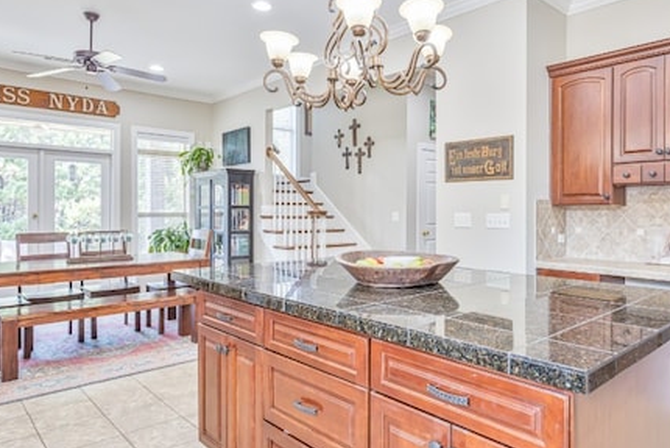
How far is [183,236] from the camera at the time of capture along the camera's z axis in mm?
7085

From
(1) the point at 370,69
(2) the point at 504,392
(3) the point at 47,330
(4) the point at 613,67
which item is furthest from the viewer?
(3) the point at 47,330

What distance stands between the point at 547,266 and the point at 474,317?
2576 millimetres

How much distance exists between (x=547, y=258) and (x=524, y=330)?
2.84 meters

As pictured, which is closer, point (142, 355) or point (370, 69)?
point (370, 69)

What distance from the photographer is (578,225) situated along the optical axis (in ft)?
13.6

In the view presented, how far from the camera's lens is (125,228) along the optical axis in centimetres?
701

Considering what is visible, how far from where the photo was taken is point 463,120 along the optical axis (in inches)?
162

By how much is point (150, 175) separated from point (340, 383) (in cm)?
643

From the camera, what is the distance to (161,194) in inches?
294

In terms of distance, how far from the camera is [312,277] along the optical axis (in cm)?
237

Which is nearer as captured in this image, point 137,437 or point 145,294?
point 137,437

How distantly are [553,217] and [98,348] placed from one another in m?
4.13

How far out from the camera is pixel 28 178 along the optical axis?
6320 mm

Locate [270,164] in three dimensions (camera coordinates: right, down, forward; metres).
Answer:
(-0.86, -0.81, 6.74)

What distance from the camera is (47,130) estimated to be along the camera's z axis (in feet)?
21.2

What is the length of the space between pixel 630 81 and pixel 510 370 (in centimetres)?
329

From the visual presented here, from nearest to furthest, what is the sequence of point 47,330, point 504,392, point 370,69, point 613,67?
point 504,392 < point 370,69 < point 613,67 < point 47,330

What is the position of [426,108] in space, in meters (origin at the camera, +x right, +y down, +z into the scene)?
(1.24, -1.56, 6.55)

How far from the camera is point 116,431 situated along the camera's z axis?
2.93 m

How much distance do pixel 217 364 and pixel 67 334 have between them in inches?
137

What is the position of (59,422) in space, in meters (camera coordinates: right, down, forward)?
(-1.63, 1.18, 3.06)
